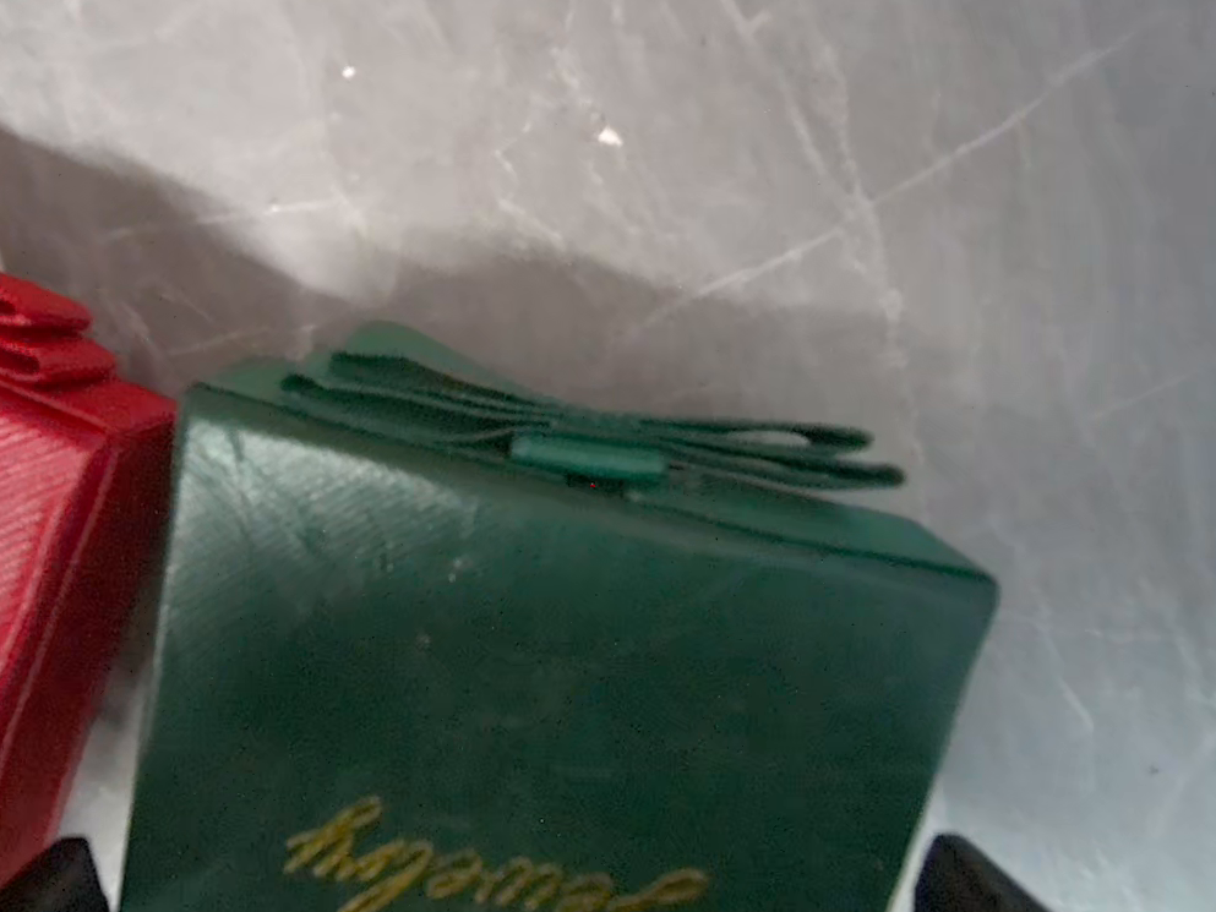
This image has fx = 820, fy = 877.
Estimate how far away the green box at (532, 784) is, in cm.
8.5
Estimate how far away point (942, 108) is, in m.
0.110
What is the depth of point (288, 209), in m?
0.114
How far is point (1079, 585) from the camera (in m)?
0.119
